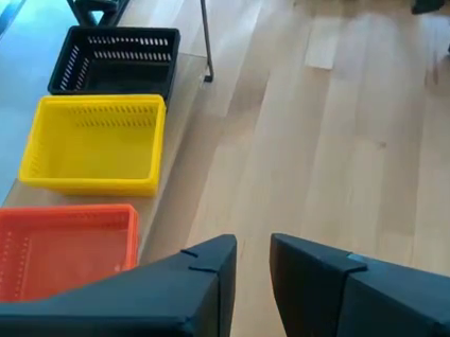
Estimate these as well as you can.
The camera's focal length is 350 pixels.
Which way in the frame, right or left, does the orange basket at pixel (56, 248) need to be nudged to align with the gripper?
Right
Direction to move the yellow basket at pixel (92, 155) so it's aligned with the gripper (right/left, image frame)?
Right
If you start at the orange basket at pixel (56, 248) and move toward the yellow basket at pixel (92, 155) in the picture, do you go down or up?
Up
